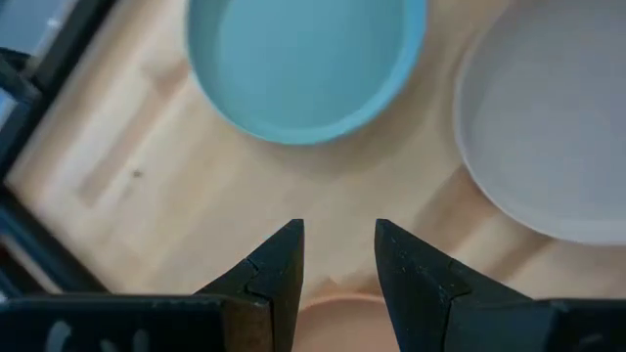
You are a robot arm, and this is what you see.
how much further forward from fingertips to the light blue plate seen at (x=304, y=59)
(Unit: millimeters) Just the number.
178

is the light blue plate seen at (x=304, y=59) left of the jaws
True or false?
true

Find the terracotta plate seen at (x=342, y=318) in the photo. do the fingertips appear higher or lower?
higher

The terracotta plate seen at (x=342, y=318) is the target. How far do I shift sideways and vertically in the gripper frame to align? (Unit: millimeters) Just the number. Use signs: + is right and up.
13, -149

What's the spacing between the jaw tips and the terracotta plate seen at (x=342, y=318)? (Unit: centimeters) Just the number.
19

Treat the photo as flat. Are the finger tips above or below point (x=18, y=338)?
above

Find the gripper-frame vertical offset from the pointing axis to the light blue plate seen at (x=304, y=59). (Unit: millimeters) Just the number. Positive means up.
59

